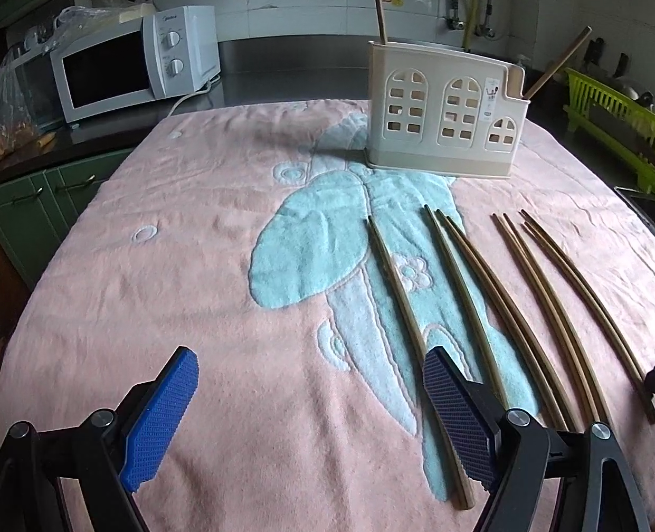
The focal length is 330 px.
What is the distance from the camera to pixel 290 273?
23.9cm

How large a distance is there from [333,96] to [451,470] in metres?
0.680

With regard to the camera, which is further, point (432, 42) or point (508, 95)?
point (432, 42)

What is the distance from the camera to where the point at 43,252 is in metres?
0.731

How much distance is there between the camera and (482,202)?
319 mm

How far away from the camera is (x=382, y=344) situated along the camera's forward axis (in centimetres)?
19.9

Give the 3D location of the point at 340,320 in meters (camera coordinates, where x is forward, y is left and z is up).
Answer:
(0.211, -0.009, -0.036)

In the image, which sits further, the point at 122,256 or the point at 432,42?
the point at 432,42

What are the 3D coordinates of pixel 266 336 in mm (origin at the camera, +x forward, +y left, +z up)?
(198, 38, -44)

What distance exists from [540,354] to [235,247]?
0.245m

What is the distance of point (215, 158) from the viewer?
37.9cm

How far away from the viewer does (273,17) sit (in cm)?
83.3

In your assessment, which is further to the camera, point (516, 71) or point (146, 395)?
point (516, 71)

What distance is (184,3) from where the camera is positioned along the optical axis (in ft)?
2.417

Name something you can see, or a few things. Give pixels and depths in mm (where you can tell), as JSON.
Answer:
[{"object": "towel", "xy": [151, 291], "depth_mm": 220}, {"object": "white microwave", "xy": [135, 64], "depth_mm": 590}, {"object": "plastic bag", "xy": [13, 101]}]

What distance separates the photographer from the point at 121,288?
0.726ft

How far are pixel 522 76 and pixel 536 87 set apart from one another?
3.7 centimetres

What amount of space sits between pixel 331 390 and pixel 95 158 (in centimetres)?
74.5
